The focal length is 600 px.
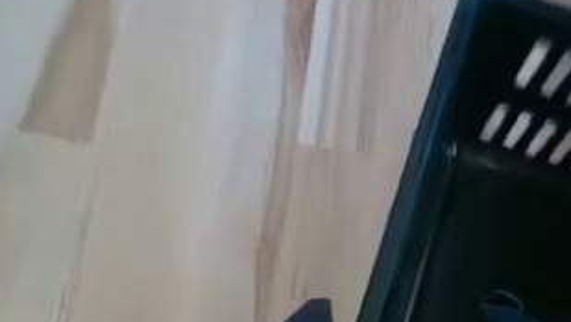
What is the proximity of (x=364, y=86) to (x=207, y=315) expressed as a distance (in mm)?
138

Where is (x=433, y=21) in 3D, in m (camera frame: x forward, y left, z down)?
(0.326, -0.081, -0.075)

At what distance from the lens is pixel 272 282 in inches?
11.02

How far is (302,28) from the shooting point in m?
0.313

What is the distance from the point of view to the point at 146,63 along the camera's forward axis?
0.297 metres

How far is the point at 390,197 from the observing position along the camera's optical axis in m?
0.298

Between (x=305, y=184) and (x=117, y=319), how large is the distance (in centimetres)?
10.6

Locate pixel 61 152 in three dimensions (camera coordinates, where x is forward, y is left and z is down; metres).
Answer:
(0.282, 0.099, -0.003)

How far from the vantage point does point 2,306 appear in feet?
0.861

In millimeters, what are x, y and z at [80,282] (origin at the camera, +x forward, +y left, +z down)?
(269, 89, 54)

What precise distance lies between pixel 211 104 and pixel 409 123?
10.0 centimetres

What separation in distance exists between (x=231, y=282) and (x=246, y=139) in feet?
0.225

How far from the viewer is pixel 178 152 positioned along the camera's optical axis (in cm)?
28.9

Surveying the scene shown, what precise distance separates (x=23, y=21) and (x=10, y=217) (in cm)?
9.1

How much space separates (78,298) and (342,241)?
4.80 inches

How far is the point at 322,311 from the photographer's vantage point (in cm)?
9.7

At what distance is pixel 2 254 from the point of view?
26.8 centimetres

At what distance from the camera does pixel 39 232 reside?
27.2 cm
